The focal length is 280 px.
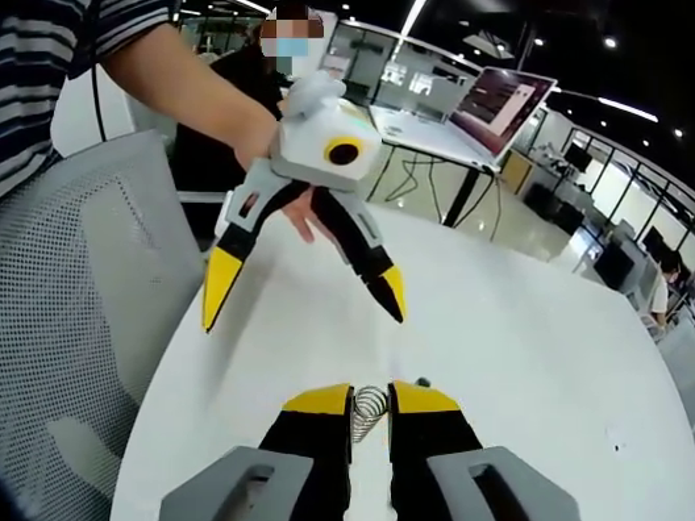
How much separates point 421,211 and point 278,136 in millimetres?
2426

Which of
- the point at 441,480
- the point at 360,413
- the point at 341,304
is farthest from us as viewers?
the point at 341,304

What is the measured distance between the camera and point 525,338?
346 millimetres

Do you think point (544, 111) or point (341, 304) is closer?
point (341, 304)

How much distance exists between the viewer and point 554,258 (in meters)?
2.841

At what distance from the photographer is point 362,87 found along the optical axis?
180.64 inches

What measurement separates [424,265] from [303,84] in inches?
12.78

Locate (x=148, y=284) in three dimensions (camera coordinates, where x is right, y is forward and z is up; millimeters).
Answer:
(-190, 215, -22)

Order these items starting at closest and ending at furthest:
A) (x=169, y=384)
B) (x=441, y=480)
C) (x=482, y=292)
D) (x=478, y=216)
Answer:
(x=441, y=480) < (x=169, y=384) < (x=482, y=292) < (x=478, y=216)

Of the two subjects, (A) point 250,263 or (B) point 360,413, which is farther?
(A) point 250,263

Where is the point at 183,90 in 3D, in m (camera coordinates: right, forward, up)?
(-0.166, 0.204, 0.170)

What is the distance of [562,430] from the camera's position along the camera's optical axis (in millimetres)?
221

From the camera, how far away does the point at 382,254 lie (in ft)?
0.799

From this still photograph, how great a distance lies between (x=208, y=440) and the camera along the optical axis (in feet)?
0.532

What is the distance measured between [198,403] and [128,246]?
0.485 ft

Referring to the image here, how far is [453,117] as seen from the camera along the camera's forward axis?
0.710 meters

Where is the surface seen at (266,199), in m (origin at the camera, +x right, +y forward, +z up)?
(-0.060, 0.197, 0.045)

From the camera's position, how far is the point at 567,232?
387.2cm

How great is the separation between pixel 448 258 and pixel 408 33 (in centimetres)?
564.9

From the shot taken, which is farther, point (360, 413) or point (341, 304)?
point (341, 304)

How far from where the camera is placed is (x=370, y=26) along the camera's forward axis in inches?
154.47

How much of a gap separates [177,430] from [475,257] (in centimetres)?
52.8
